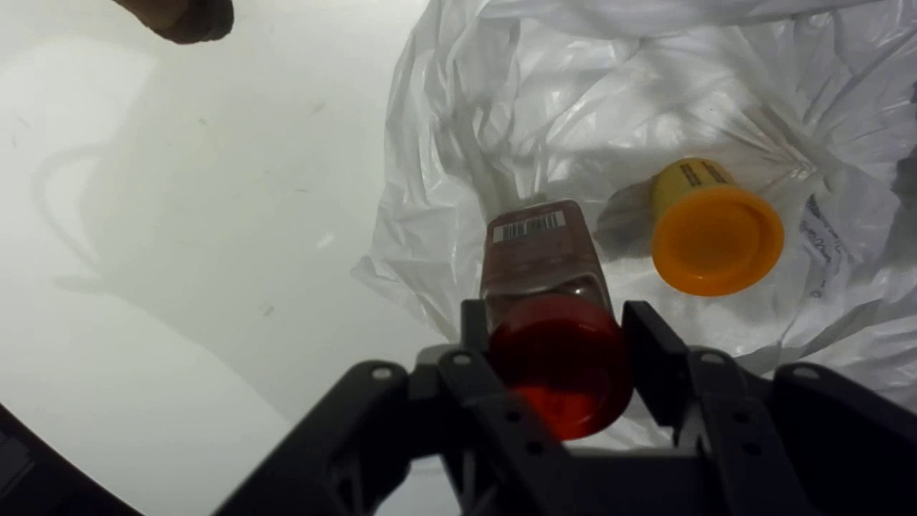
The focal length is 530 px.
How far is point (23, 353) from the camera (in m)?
0.41
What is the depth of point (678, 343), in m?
0.14
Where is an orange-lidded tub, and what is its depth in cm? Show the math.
Location: (716, 244)
Endpoints: (715, 163), (719, 296)
Size in the image = √((719 - 715)² + (296 - 163)²) = 133 px
Actual size ≈ 6.0 cm
Distance from the camera = focal length × actual size / size in the image = 530 × 6.0 / 133 = 23.9 cm
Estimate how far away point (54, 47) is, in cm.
27.4
